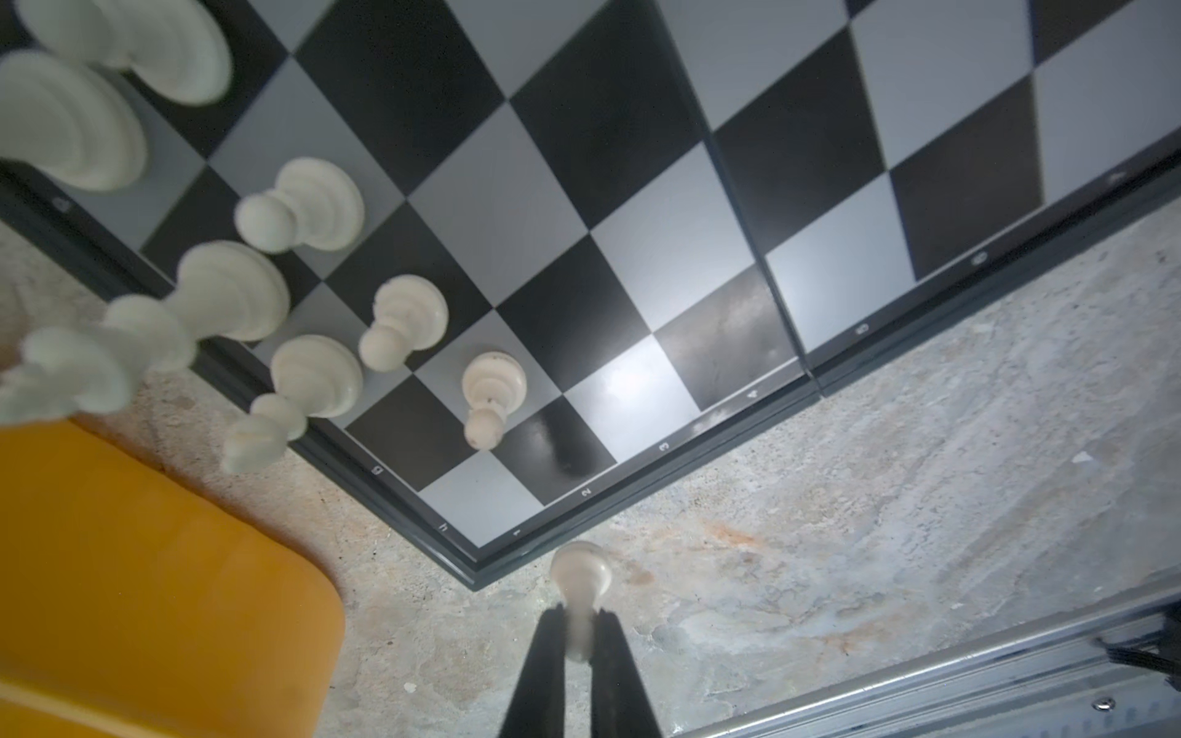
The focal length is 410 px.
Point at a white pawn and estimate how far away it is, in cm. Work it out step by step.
Location: (314, 206)
Edges: (236, 207), (363, 202)
Apparent size = √((363 - 236)² + (207 - 202)²) = 127 px
True size ≈ 2.3 cm
Depth = focal length · true size / apparent size = 410 · 2.3 / 127 = 7.4 cm
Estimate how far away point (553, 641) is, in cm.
8.0
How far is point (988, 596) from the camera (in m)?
0.192
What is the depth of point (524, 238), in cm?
9.0
